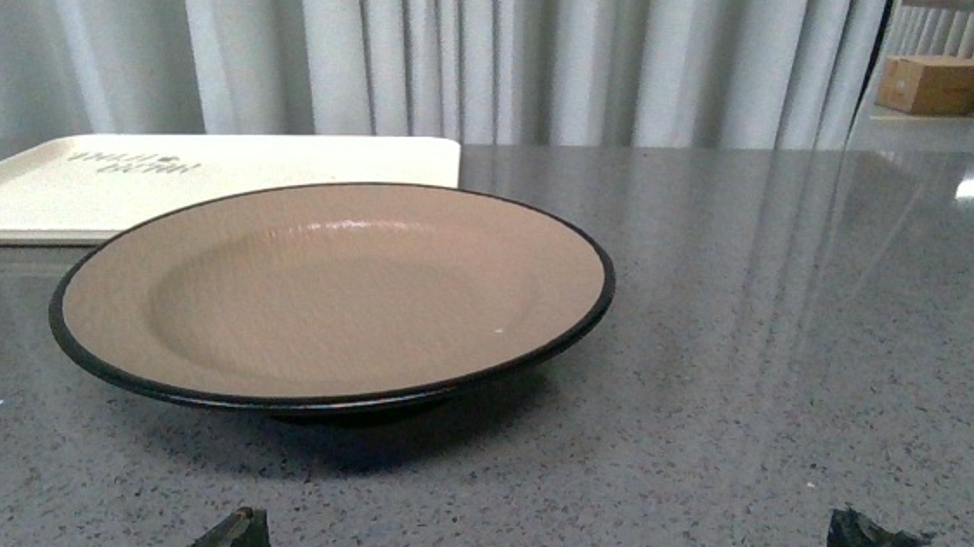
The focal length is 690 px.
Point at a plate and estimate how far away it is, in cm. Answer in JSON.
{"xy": [304, 302], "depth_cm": 32.4}
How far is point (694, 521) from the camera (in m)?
0.23
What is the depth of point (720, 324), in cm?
35.6
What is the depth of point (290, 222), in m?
0.36
